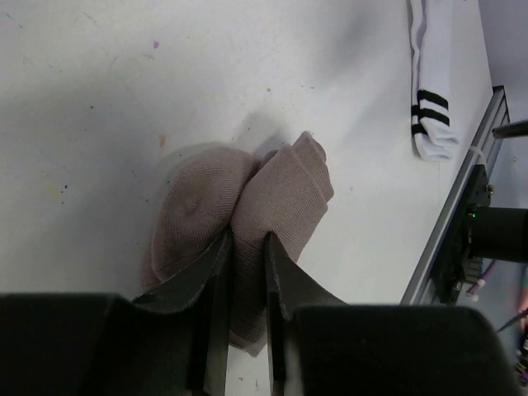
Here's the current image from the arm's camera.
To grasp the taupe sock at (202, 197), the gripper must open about 3 centimetres.
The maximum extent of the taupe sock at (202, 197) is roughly 7 centimetres.
